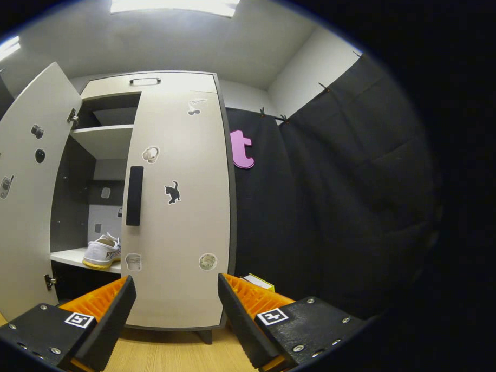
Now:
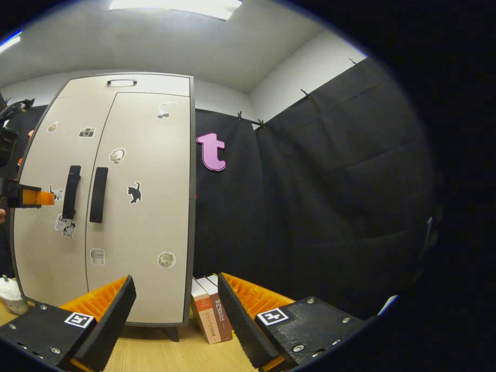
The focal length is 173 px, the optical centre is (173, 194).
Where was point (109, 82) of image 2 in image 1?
[131, 81]
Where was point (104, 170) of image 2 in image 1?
[139, 169]
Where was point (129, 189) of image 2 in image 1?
[167, 189]
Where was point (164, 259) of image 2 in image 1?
[205, 261]
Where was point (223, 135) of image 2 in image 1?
[248, 131]
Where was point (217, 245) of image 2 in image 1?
[250, 244]
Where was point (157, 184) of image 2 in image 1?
[194, 182]
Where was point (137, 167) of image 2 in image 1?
[172, 165]
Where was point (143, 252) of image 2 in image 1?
[184, 254]
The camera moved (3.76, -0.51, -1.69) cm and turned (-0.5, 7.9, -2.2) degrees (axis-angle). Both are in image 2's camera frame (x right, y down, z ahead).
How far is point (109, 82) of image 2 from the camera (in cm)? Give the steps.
Match in image 1: (131, 81)
Lens distortion: too large to triangulate
Estimated depth ≈ 48.1 cm
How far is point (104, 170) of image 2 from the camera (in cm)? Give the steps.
Match in image 1: (139, 169)
Lens distortion: too large to triangulate
Estimated depth ≈ 37.5 cm
